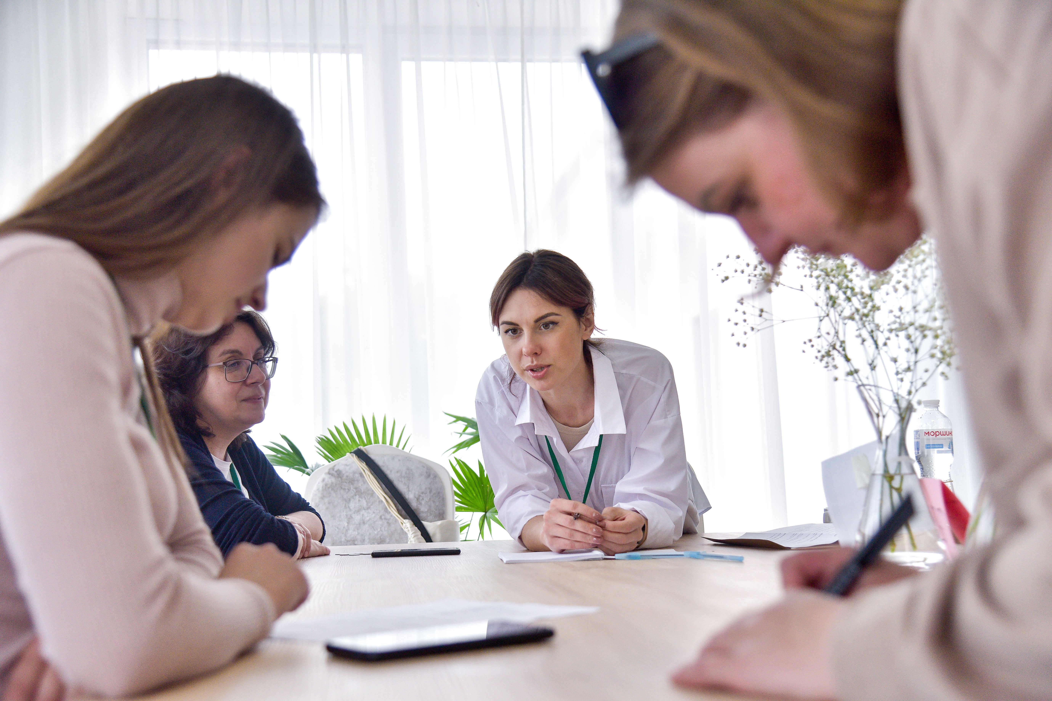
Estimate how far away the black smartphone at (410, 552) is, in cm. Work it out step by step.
Edge pixels: (371, 554), (460, 550)
Physical span across the line of sight ≈ 21.1 cm
Apparent span = sqrt((460 - 371)^2 + (554 - 550)^2) = 89 px
Focal length ≈ 810 px
Depth = focal length * physical span / apparent span = 810 * 21.1 / 89 = 192.0 cm
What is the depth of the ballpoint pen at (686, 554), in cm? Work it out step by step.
Edge pixels: (616, 554), (742, 556)
Physical span across the line of sight ≈ 25.2 cm
Apparent span = sqrt((742 - 616)^2 + (556 - 554)^2) = 126 px
Depth = focal length * physical span / apparent span = 810 * 25.2 / 126 = 162.0 cm
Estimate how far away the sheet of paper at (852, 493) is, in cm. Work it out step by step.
Edge pixels: (865, 443), (842, 545)
Physical span across the line of sight ≈ 18.0 cm
Apparent span = sqrt((865 - 842)^2 + (545 - 443)^2) = 105 px
Depth = focal length * physical span / apparent span = 810 * 18.0 / 105 = 138.9 cm
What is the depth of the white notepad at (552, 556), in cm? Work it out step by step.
Edge pixels: (499, 557), (605, 555)
Physical span across the line of sight ≈ 21.8 cm
Apparent span = sqrt((605 - 499)^2 + (557 - 555)^2) = 106 px
Depth = focal length * physical span / apparent span = 810 * 21.8 / 106 = 166.6 cm
